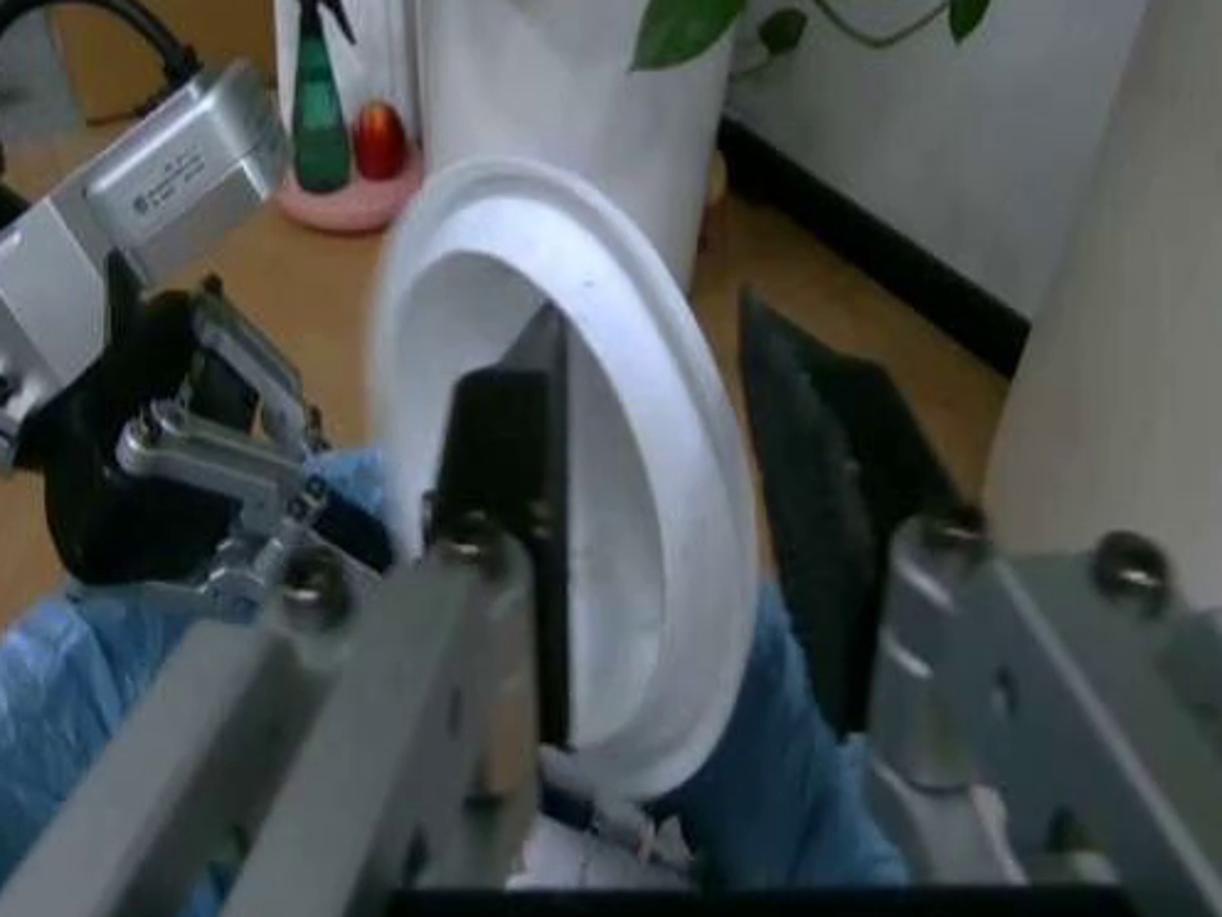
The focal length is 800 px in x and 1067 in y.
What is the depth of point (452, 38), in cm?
82.9
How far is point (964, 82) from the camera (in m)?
0.946
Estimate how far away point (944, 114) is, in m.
0.975
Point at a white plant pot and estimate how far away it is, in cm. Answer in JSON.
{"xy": [526, 77], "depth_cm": 78.6}
